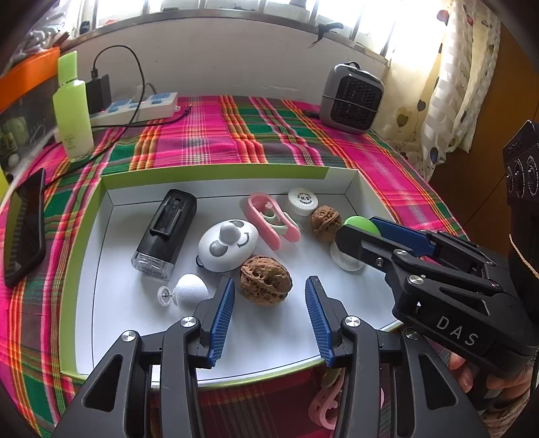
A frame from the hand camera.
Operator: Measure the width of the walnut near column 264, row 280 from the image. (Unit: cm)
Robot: The breadth of the walnut near column 264, row 280 is about 3.0 cm.
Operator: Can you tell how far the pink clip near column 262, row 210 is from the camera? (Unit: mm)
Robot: Relative to the camera, the pink clip near column 262, row 210 sits at a depth of 159 mm.
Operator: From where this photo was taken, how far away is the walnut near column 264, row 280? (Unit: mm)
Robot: From where the picture was taken, the walnut near column 264, row 280 is about 113 mm away.
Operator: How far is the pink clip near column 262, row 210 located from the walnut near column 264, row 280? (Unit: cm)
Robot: Between the pink clip near column 262, row 210 and the walnut near column 264, row 280, the distance is 6.3 cm.
